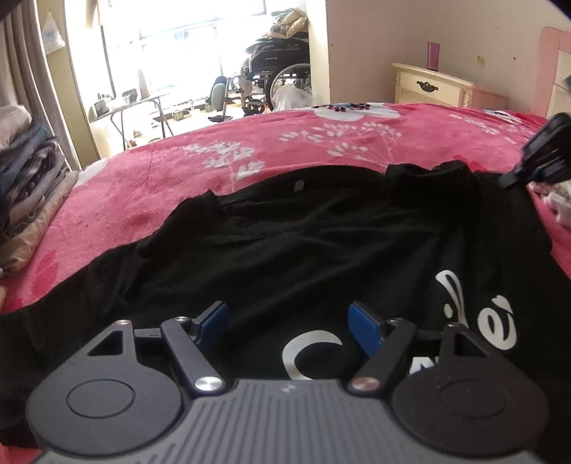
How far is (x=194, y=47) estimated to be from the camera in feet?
7.387

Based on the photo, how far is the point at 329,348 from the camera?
5.55 inches

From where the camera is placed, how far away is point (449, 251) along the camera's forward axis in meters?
0.188

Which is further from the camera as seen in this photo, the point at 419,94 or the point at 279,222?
the point at 419,94

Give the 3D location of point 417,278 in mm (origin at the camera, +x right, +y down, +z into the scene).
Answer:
(91, 25, 171)

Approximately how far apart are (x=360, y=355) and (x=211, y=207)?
0.635 ft

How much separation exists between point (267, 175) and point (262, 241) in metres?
0.121

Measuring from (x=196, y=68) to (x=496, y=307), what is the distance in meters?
3.254

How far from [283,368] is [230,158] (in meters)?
0.303

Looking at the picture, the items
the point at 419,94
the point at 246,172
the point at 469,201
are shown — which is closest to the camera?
the point at 469,201

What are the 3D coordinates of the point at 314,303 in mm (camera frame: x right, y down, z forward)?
(17, 39, 167)

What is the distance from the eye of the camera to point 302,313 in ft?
0.533

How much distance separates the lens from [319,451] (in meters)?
0.039

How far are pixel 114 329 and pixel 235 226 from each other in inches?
6.84

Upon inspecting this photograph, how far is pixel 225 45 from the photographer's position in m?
2.335

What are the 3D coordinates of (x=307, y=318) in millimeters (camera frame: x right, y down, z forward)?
(12, 47, 160)

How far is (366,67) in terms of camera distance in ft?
4.090

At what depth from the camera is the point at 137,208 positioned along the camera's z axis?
0.947 feet

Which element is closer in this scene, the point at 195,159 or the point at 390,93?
the point at 195,159

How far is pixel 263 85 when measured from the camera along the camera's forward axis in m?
1.739

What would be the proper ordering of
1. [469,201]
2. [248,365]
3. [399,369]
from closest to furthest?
1. [399,369]
2. [248,365]
3. [469,201]

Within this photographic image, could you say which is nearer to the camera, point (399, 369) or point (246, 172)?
point (399, 369)

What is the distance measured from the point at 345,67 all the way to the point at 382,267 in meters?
1.504
